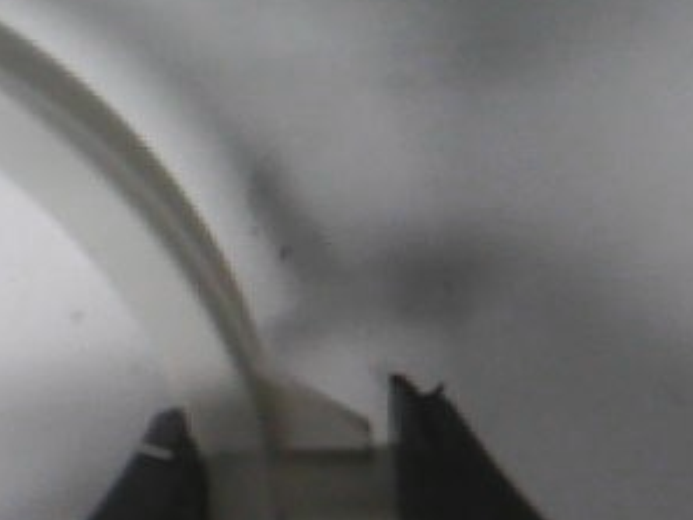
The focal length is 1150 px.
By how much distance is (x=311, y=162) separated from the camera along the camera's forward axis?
140 mm

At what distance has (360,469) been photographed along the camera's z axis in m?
0.112

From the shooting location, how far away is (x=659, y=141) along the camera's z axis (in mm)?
140

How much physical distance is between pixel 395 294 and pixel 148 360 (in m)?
0.033

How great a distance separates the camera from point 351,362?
0.147 metres

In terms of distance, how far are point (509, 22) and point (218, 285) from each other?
53 millimetres

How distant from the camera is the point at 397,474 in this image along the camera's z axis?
9.7cm

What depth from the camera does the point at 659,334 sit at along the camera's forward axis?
0.480 ft

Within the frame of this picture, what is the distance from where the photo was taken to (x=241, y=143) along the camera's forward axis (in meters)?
0.139

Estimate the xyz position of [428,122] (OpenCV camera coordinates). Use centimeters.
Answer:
(1.0, -1.7, 13.9)

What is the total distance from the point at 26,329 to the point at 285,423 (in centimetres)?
4.8

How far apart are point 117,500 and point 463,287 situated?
62 mm

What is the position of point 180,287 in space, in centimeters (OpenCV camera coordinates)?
(-1.5, 0.2, 10.0)

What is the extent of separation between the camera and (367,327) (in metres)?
0.146

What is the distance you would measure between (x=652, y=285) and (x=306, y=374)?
4.4 cm

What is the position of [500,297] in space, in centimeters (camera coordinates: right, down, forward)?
(1.9, 0.5, 14.5)

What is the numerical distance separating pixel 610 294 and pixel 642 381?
0.039ft

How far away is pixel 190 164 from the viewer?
0.458 ft
